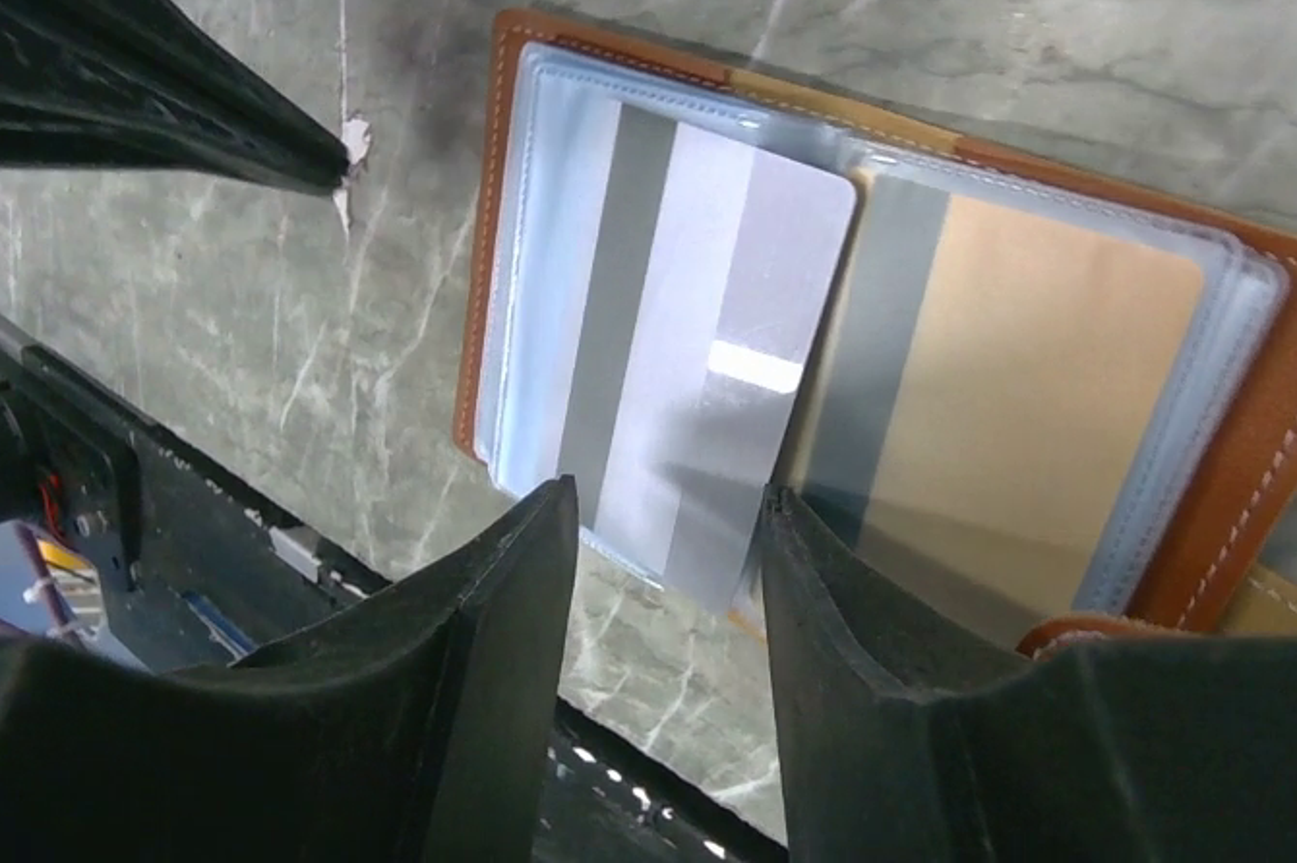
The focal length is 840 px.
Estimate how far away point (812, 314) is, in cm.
14.2
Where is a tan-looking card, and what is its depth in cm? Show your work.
Location: (992, 384)
Endpoints: (821, 371), (1130, 459)
Size in the image = √((1130 − 821)² + (459 − 371)²) = 321 px
True size ≈ 4.9 cm
Distance from the camera = focal length × true size ÷ size in the image = 840 × 4.9 ÷ 321 = 12.8 cm
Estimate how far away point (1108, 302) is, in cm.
11.8
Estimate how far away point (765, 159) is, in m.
0.142
